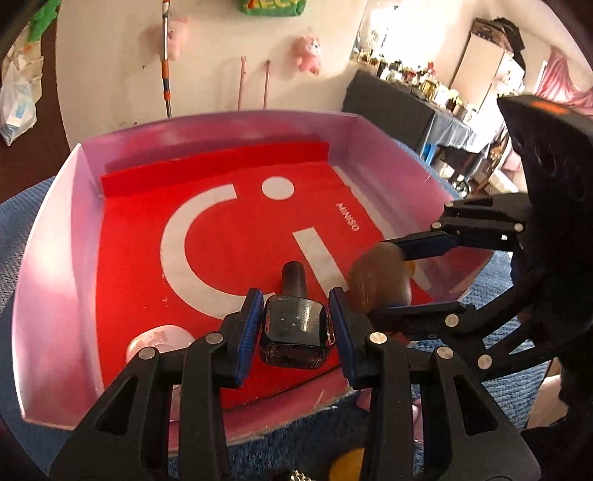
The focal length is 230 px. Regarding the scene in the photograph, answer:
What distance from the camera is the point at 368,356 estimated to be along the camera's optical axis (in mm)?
69

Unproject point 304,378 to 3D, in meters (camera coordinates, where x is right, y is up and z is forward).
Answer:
(0.006, -0.087, 0.120)

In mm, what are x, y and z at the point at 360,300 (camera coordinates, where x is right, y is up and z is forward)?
(38, -37, 125)

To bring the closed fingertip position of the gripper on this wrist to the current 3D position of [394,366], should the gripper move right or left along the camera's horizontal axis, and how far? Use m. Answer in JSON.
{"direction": "right", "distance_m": 0.032}

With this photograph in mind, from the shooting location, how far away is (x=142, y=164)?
0.581 ft

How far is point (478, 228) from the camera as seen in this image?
11.3cm

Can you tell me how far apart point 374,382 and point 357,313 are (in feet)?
0.111

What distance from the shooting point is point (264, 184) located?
226 millimetres

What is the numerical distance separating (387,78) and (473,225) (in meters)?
1.618

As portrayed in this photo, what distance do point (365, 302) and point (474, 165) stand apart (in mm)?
2283

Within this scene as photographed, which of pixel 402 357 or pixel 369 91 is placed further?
pixel 369 91

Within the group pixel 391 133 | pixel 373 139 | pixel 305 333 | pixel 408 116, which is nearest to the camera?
pixel 305 333

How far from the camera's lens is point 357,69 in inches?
47.76

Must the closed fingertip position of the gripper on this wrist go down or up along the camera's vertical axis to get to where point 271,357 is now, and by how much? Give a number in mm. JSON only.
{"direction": "down", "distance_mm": 23}

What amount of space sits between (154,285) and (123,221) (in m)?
0.076

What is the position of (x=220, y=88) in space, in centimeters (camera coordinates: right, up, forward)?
(-39.9, 80.0, 100.2)

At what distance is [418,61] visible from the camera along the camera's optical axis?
1.229m

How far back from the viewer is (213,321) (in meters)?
0.134

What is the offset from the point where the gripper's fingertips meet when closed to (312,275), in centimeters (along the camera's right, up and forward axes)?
(1.4, 0.5, 4.3)

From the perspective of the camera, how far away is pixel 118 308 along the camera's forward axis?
0.391ft

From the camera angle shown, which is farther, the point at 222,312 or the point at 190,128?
the point at 190,128

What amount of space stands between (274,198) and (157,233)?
0.369 feet

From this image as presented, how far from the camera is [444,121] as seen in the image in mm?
946

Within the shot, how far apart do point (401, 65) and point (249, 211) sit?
1.767m

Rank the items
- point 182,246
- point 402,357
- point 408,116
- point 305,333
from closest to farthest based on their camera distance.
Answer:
point 402,357
point 305,333
point 182,246
point 408,116

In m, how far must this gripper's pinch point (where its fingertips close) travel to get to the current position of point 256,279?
0.041

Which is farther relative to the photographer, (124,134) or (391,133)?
(391,133)
